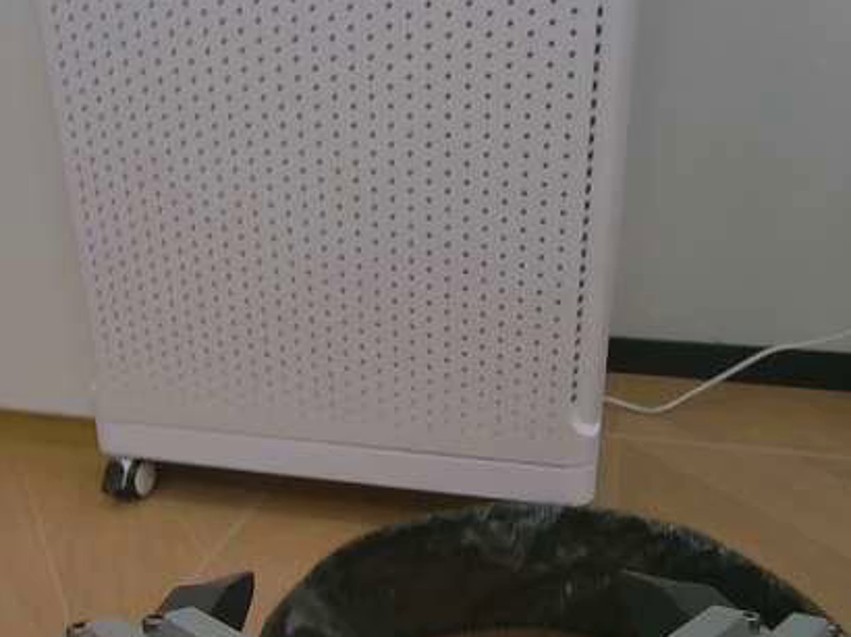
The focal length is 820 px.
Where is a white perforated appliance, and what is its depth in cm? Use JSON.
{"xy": [341, 108], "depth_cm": 72.2}
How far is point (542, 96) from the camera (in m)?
0.68
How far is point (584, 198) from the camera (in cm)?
70.0
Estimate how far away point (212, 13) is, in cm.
71.8
